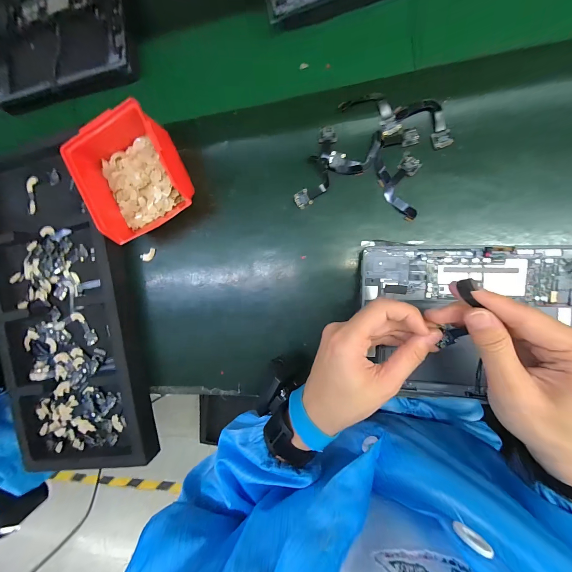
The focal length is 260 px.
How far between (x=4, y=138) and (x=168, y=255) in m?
0.383

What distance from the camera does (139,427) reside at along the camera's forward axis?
37.0cm

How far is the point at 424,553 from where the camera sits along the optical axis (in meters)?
0.182

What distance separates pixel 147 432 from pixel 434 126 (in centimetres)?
55.3

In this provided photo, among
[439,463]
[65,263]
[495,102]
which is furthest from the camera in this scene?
[65,263]

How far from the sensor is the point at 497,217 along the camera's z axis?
30.4 cm

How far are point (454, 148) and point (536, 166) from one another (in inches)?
3.59

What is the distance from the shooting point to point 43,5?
1.220ft

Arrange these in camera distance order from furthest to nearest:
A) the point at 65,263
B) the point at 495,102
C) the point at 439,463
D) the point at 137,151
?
the point at 65,263
the point at 137,151
the point at 495,102
the point at 439,463

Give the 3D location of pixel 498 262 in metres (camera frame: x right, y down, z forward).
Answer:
(0.228, -0.025, 0.279)

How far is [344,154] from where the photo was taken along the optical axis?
0.321 m

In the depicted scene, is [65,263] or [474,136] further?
[65,263]

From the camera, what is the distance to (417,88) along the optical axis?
301mm

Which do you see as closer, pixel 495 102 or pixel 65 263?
pixel 495 102

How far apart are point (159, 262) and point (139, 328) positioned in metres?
0.101

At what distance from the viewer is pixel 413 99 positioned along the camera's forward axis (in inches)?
11.95

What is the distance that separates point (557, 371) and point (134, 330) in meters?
0.446

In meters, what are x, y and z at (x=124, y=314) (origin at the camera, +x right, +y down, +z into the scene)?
(-0.226, 0.040, 0.364)

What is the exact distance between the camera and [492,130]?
301mm

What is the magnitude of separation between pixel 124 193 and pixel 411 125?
1.252ft

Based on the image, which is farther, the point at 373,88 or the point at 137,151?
the point at 137,151

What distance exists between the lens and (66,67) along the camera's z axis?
0.376m

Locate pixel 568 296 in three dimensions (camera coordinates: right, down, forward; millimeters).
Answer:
(292, 11, 268)
